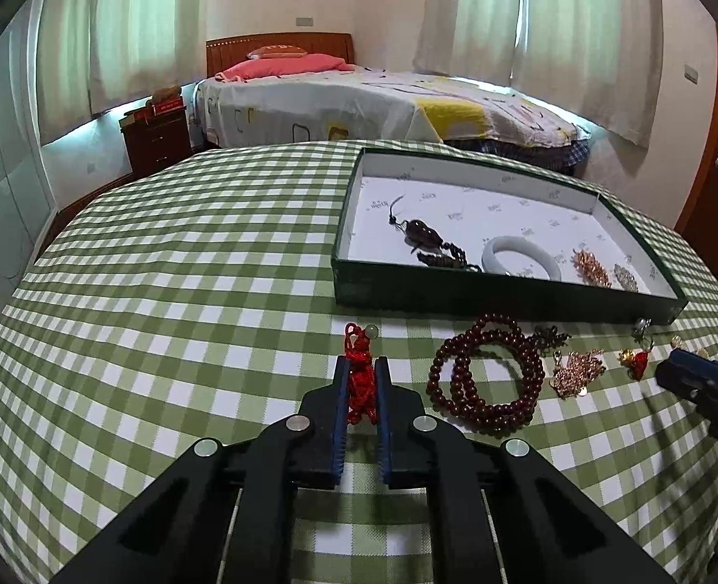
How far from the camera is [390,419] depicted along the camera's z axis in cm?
7.7

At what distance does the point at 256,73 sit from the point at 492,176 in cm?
188.0

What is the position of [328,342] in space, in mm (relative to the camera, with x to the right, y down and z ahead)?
(-17, 28, 162)

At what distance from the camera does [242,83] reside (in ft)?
3.779

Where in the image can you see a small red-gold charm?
(637, 360)

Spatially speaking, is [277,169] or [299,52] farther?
[299,52]

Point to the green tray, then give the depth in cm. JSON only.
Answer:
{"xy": [458, 300], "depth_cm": 16.9}

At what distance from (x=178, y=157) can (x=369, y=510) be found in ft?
7.099

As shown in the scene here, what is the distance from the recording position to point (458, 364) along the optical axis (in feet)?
0.481

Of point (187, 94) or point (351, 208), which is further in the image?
point (187, 94)

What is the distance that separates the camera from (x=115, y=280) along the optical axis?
0.632ft

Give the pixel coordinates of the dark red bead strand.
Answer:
(483, 382)

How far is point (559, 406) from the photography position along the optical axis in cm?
13.0

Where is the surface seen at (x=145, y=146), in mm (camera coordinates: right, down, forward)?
(-1372, -931, 1370)

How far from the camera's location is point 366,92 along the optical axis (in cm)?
52.7

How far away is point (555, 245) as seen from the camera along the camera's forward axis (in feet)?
0.797

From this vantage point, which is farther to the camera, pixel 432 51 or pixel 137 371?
pixel 432 51

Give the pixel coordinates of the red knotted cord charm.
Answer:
(359, 382)

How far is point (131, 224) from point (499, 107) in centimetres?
104.3

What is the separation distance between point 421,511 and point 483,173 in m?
0.334

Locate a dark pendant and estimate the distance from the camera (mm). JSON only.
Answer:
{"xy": [422, 235], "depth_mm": 220}

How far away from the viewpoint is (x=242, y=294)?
0.186 metres

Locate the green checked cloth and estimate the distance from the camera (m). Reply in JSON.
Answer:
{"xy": [169, 319], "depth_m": 0.167}
